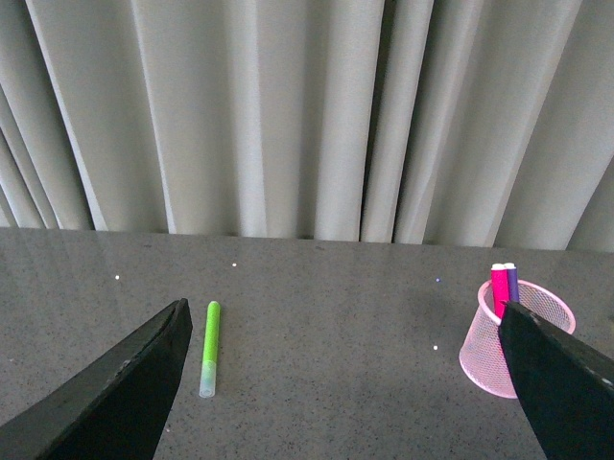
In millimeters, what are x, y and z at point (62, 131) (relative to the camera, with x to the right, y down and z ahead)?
(-371, -158, 577)

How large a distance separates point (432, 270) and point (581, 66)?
358 millimetres

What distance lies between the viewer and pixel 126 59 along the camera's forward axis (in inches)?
21.42

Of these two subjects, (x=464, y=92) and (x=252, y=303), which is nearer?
(x=252, y=303)

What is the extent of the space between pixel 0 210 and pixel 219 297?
439mm

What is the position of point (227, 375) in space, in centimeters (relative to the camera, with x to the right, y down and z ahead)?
(-8.6, 15.1, 41.4)

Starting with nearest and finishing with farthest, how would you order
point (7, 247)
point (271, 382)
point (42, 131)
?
point (271, 382)
point (42, 131)
point (7, 247)

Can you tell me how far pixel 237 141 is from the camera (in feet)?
1.985

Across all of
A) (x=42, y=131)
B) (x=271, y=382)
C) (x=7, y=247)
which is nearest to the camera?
(x=271, y=382)

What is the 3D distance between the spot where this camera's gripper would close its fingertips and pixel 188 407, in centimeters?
33.9

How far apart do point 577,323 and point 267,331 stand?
416 millimetres

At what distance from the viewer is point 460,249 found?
0.667 meters

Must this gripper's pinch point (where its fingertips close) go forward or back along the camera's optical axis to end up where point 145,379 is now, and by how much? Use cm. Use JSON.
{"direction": "back", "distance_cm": 2.5}

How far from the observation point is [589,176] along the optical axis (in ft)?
1.940

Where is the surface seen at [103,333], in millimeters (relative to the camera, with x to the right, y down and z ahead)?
(-246, 118, 459)

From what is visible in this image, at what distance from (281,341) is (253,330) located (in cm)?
3.9

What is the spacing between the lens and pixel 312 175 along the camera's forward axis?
640mm

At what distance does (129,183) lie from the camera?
2.106ft

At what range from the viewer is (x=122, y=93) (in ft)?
1.858

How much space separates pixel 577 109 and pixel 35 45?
0.769m

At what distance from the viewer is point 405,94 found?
0.527 metres

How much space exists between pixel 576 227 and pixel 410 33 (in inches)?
18.02

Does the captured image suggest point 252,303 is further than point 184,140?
No

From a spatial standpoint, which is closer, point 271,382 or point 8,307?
point 271,382

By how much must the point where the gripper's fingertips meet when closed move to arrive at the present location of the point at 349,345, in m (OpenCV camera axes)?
(0.042, 0.111, 0.358)

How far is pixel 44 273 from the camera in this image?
1.824 feet

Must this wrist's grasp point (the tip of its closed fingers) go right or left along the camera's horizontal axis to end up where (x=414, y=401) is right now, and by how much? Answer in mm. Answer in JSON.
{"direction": "right", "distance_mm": 104}
